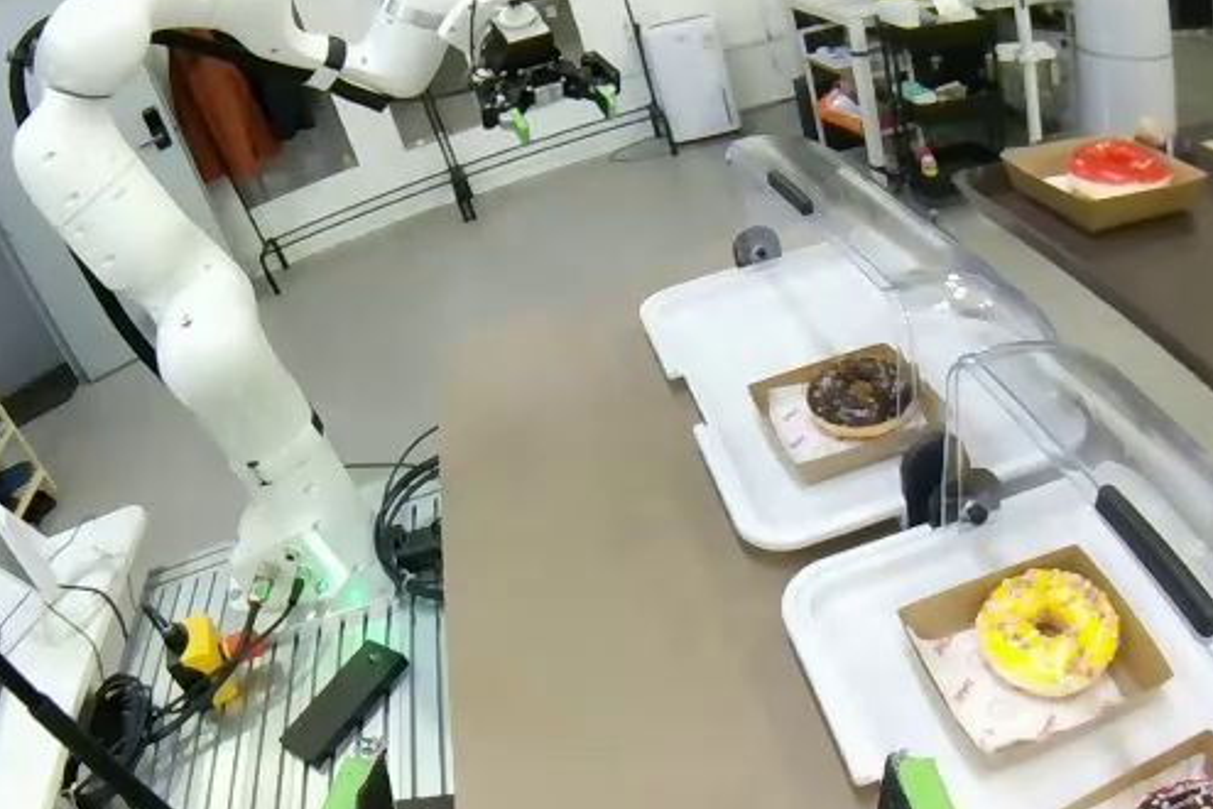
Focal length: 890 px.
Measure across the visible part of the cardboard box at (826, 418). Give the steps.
Real size ≈ 15.0 cm
Opposite edges: (767, 438), (928, 385)
Size in the image = √((928 − 767)² + (438 − 385)²) = 169 px
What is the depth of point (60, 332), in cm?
387.5
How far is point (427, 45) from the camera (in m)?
0.879
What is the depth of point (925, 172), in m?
2.780
